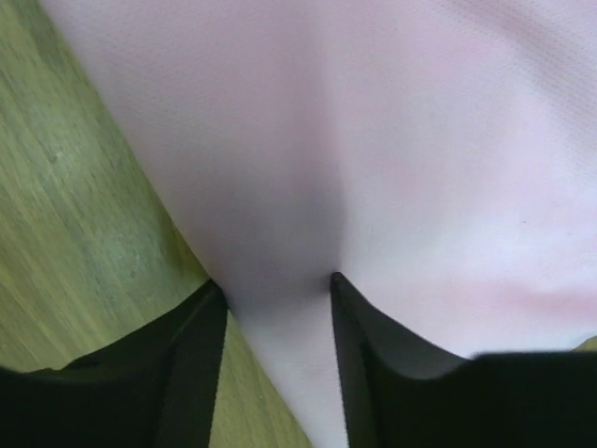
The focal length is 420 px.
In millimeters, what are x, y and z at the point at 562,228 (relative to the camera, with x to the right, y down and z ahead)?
(97, 2, 153)

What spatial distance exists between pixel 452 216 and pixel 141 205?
3.99 inches

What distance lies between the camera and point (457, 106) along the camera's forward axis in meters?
0.121

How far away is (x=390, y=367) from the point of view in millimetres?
67

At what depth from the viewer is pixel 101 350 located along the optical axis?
82mm

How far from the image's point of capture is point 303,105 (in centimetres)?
11.3

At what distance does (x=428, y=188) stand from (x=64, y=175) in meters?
0.110

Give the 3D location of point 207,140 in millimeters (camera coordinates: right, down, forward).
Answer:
(-25, -23, 114)

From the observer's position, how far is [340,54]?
0.352 ft

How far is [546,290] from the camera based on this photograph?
0.167 metres

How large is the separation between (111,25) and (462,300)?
146 mm

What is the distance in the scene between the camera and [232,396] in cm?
18.1

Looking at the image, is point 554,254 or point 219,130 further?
point 554,254

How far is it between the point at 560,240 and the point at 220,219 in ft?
0.410

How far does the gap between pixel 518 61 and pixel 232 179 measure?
86 mm

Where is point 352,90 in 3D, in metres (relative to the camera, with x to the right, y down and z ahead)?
(0.014, -0.036, 0.113)

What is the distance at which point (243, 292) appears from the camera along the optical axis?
0.140 meters

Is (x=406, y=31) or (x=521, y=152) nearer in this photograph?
(x=406, y=31)

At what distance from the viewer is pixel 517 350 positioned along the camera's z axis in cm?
18.3

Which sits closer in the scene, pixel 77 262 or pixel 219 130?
pixel 219 130

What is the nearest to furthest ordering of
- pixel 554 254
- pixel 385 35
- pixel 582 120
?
pixel 385 35
pixel 582 120
pixel 554 254

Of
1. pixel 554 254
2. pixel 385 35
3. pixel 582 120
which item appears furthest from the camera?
pixel 554 254
